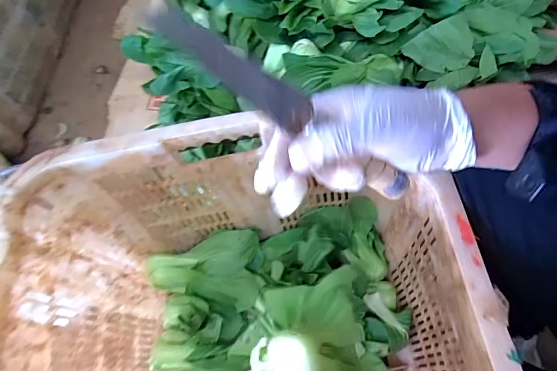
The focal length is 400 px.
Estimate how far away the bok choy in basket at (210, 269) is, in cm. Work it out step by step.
Edges: (148, 277), (259, 277)
Real size ~ 17.8 cm
Apparent size = 259 - 148 = 111 px
Depth = focal length * real size / apparent size = 400 * 17.8 / 111 = 64.1 cm
